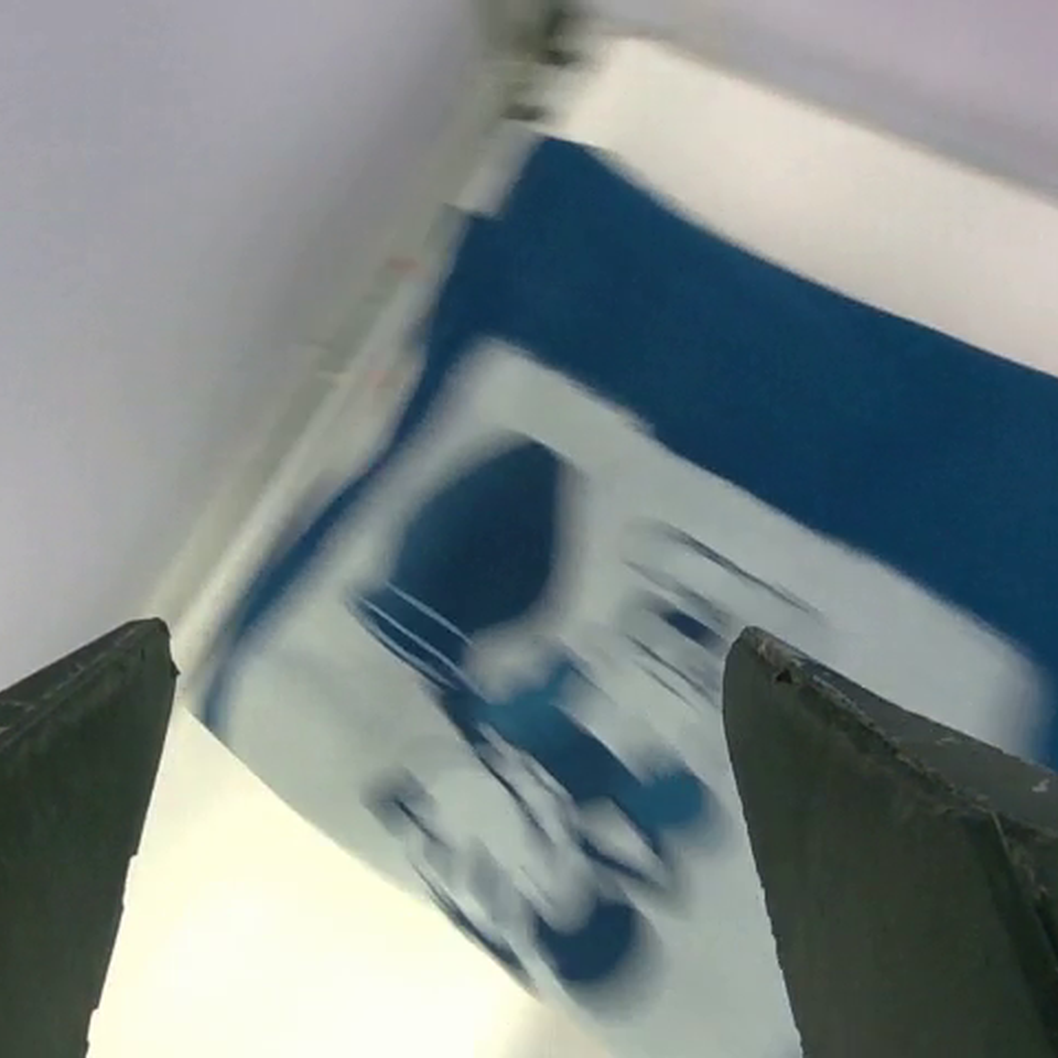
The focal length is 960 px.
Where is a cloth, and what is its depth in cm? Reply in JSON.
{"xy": [704, 452], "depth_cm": 27.2}
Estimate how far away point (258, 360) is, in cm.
42.1
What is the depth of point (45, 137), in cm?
28.1
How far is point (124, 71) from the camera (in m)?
0.29
